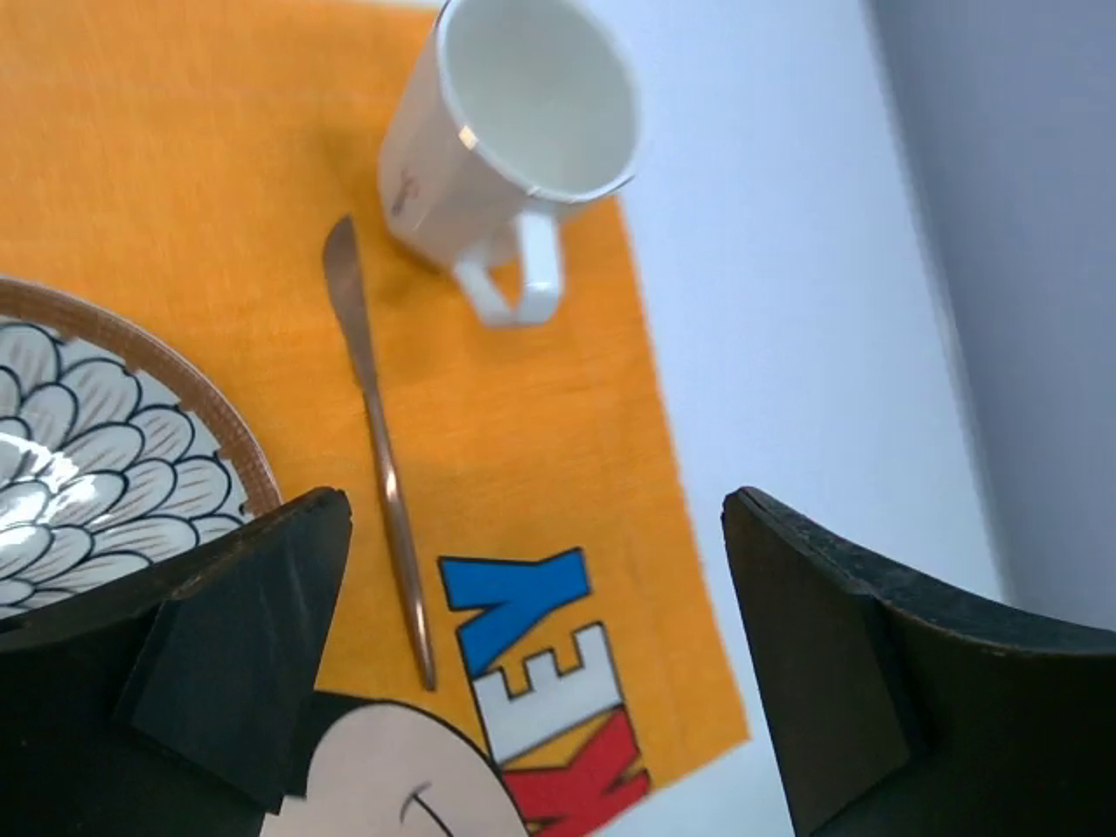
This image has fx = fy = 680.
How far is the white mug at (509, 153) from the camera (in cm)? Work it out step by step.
True size ~ 8.2 cm
Opposite edges: (399, 103), (604, 196)
Apparent size = sqrt((604 - 399)**2 + (196 - 103)**2) = 225 px
Distance from the camera = focal length * true size / apparent size = 680 * 8.2 / 225 = 24.8 cm
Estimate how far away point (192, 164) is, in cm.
27.4
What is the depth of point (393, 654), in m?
0.289
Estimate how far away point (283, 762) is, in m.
0.115
